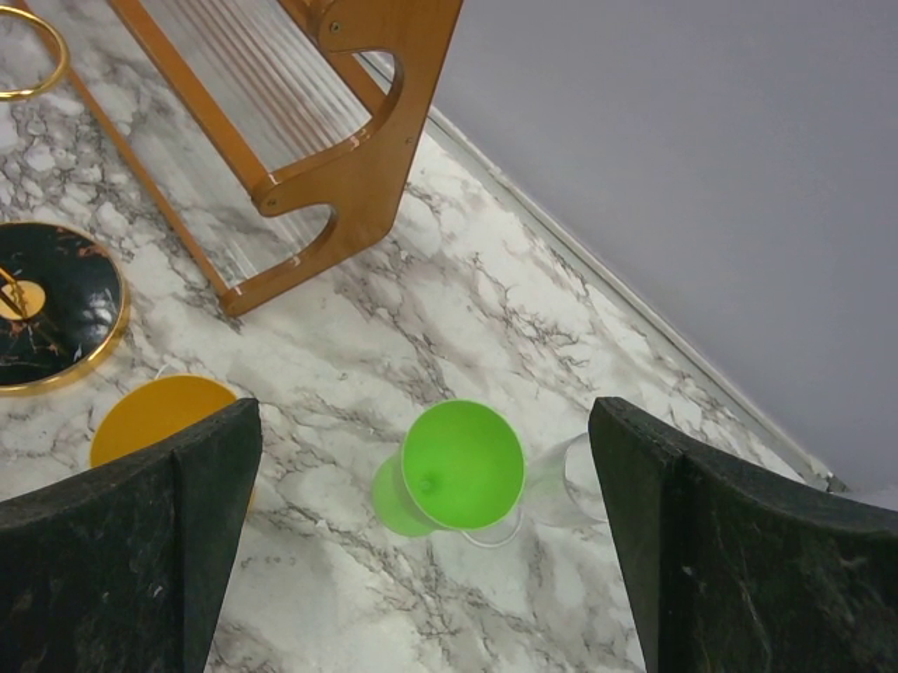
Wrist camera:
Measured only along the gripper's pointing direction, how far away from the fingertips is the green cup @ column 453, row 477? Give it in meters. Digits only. 0.113
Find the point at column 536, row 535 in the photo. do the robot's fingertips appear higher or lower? higher
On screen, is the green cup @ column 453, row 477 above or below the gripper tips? below
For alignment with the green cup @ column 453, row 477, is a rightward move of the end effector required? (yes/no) yes
